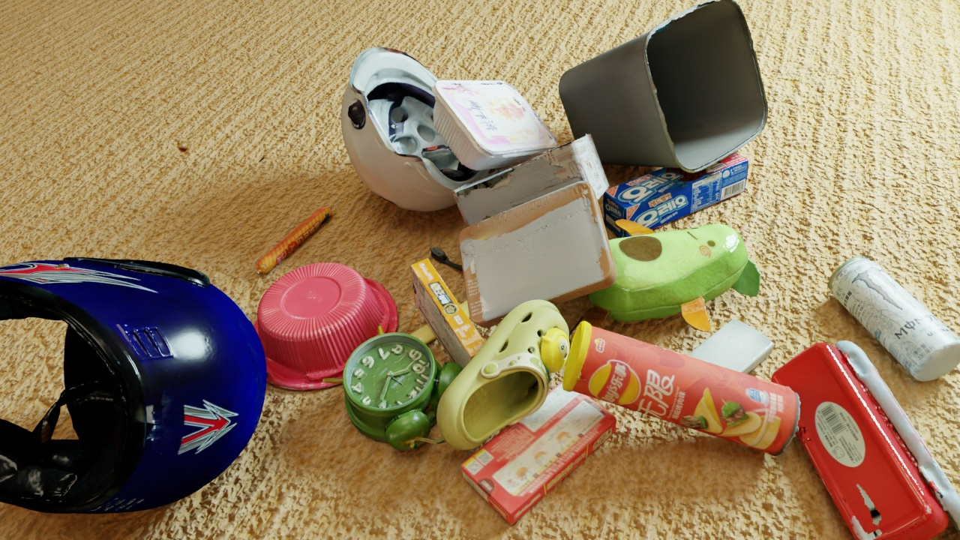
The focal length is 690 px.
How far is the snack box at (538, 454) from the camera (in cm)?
70.0
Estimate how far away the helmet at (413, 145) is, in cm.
102.2
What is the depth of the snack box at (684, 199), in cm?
96.1
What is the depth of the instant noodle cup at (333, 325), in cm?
85.7
